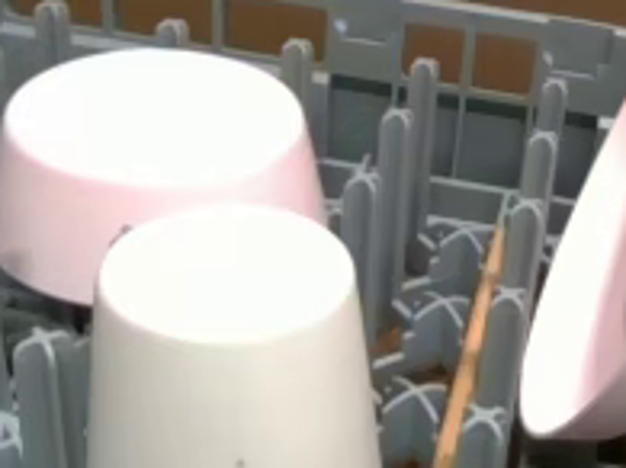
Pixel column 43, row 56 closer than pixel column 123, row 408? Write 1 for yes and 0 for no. 0
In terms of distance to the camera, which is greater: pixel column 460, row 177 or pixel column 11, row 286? pixel column 460, row 177
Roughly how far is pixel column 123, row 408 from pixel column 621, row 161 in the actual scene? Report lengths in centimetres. 22.1
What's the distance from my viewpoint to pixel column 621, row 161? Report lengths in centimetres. 37.6
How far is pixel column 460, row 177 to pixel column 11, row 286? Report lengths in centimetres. 20.4
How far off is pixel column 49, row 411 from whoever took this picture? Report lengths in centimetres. 25.8
